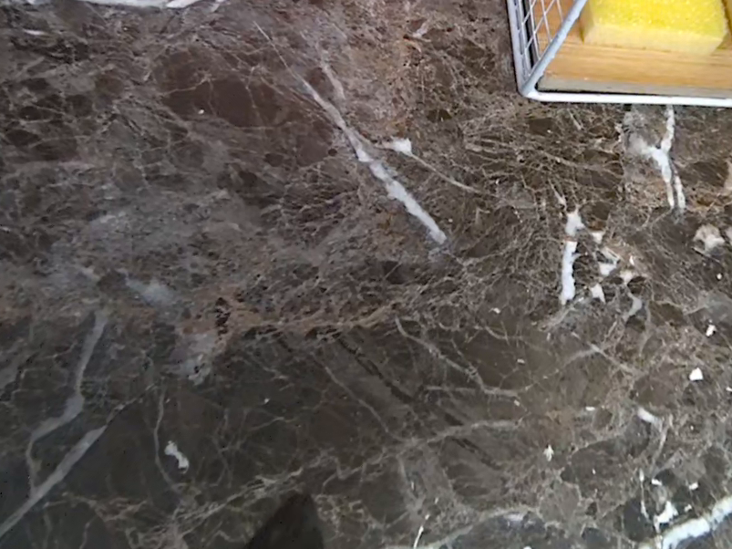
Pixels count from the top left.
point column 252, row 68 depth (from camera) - 26.1 centimetres
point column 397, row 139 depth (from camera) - 25.7 centimetres
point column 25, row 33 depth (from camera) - 25.9 centimetres
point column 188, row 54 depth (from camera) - 26.1 centimetres
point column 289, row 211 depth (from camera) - 24.6 centimetres
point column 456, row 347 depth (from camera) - 23.5 centimetres
